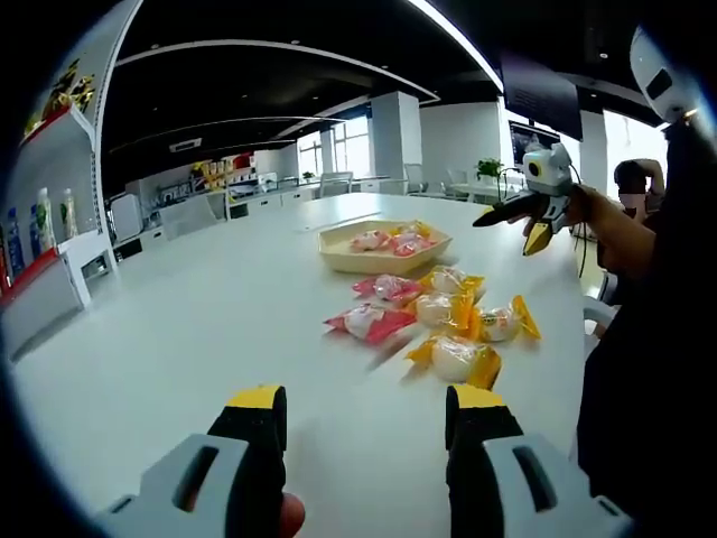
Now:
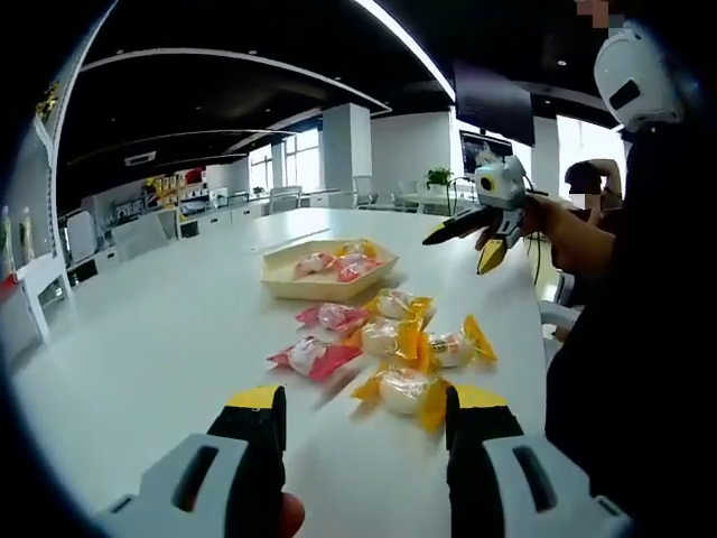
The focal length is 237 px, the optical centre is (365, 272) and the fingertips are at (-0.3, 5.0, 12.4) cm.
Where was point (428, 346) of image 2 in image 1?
[479, 319]
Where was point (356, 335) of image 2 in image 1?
[411, 305]
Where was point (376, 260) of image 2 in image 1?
[430, 240]
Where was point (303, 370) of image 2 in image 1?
[359, 333]
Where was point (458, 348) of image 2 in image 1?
[507, 322]
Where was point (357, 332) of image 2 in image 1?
[412, 302]
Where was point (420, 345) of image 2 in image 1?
[471, 318]
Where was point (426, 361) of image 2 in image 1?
[476, 332]
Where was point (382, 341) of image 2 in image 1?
[436, 310]
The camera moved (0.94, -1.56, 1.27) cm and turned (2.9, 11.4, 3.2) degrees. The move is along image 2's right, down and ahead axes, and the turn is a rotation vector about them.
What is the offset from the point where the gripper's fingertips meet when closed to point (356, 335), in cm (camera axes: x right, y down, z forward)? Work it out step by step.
In image 1: (411, 305)
Lens distortion: small
Without the rotation = (411, 305) rotated by (-2.9, -11.4, -3.2) degrees = (366, 315)
Shift in y = 315 − 335 = -20 px
Pixels from centre = 315 − 272 = 43 px
Depth = (focal length × move down − pixels from centre × move ahead) ÷ shift = (237 × (-1.56) − 43 × 1.27) ÷ (-20) = (-369.72 − 54.61) ÷ (-20) = -424.33 ÷ (-20) = 21.2 cm
Right of the camera ≈ -0.8 cm
Down from the camera ≈ 5.8 cm
From the fingertips = (right, down, depth) − fingertips = (-0.8, 5.8, 21.2) − (-0.3, 5.0, 12.4) = (-0.5, 0.8, 8.8) cm
Between the fingers? no
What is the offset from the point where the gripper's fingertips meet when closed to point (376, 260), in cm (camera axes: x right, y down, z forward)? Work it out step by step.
In image 1: (430, 240)
Lens distortion: small
Without the rotation = (430, 240) rotated by (-2.9, -11.4, -3.2) degrees = (380, 251)
Shift in y = 251 − 260 = -9 px, too small to triangulate
Depth by eye ≈ 37.9 cm
Right of the camera = (x − centre x) × depth ÷ focal length = (376 − 365) × 37.9 ÷ 237 = 1.8 cm
Down from the camera = (y − centre y) × depth ÷ focal length = (260 − 272) × 37.9 ÷ 237 = -1.9 cm
From the fingertips = (right, down, depth) − fingertips = (1.8, -1.9, 37.9) − (-0.3, 5.0, 12.4) = (2.1, -6.9, 25.5) cm
Between the fingers? no
